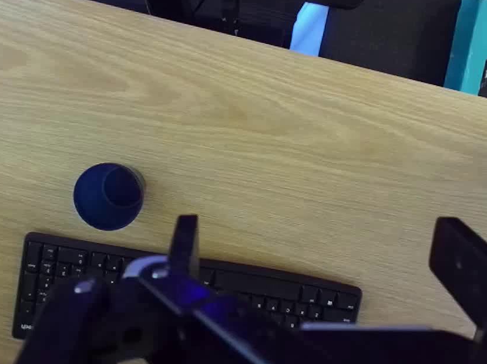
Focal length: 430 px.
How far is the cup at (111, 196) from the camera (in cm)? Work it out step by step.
Physical size ≈ 8.6 cm
Endpoints: (73, 196), (143, 196)
Size in pixels = 143 - 73 = 70 px
Distance from the camera = focal length * physical size / size in pixels = 430 * 8.6 / 70 = 52.8 cm
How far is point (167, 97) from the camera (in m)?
0.54
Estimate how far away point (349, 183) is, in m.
0.57
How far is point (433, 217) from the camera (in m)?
0.59
